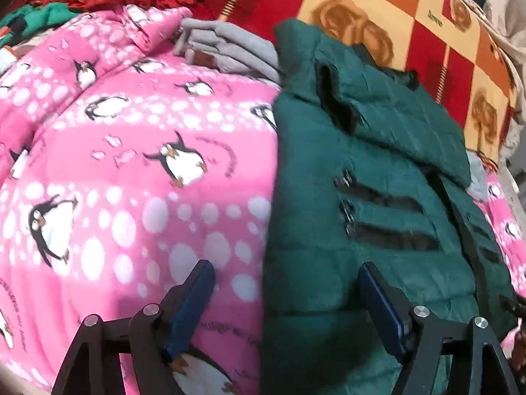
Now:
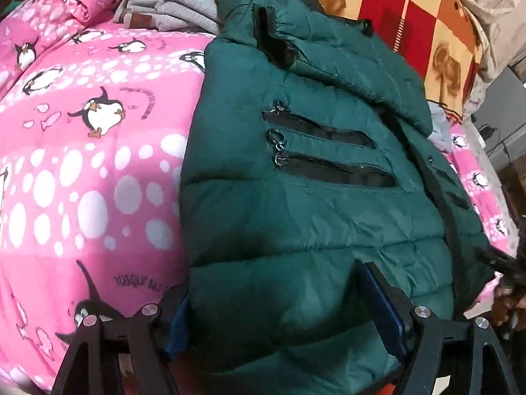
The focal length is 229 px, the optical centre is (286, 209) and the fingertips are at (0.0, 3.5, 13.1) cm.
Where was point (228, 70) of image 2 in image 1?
[301, 134]
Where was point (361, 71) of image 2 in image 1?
[412, 133]
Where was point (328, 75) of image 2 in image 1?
[386, 141]
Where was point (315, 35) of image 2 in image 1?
[372, 96]
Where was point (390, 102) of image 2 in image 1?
[436, 162]
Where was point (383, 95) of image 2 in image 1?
[431, 157]
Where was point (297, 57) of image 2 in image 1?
[360, 122]
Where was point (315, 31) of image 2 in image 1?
[372, 91]
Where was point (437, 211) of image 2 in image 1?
[470, 270]
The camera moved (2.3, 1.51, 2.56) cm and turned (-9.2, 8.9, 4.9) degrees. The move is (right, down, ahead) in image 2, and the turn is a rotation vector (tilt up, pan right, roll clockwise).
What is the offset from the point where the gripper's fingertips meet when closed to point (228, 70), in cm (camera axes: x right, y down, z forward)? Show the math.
Same point in image 1: (301, 134)
Lens distortion: too large to triangulate
Depth by eye ≈ 15.3 cm
Right of the camera ≈ -4.6 cm
Down from the camera ≈ -11.0 cm
Offset = (right, down, depth) - fingertips = (-4.6, -11.0, 15.3) - (0.0, 3.5, 13.1) = (-4.6, -14.5, 2.2) cm
Between the fingers? no
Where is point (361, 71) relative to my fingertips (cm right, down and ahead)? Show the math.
Same point in image 1: (412, 133)
Lens distortion: too large to triangulate
Depth by eye ≈ 23.3 cm
Right of the camera ≈ 9.2 cm
Down from the camera ≈ -16.9 cm
Offset = (right, down, depth) - fingertips = (9.2, -16.9, 23.3) - (0.0, 3.5, 13.1) = (9.2, -20.4, 10.2) cm
Between the fingers? no
